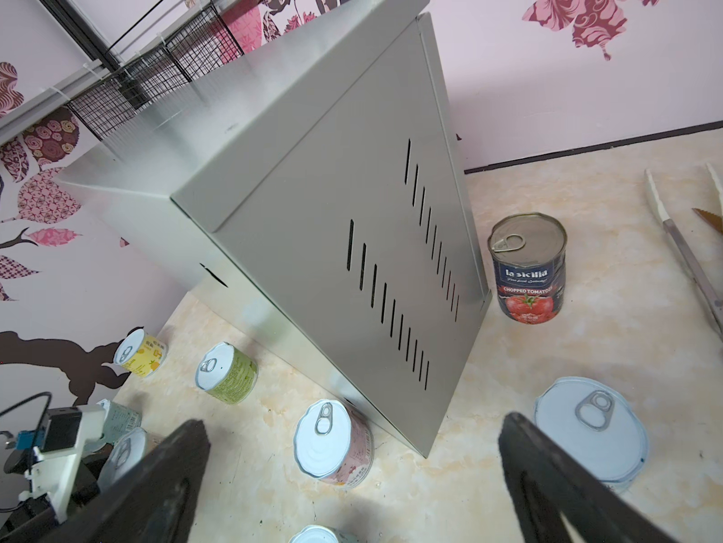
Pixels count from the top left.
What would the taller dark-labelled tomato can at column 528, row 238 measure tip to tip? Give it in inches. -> 4.8 in
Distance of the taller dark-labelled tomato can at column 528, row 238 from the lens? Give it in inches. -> 12.8 in
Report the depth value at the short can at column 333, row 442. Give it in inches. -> 12.9 in
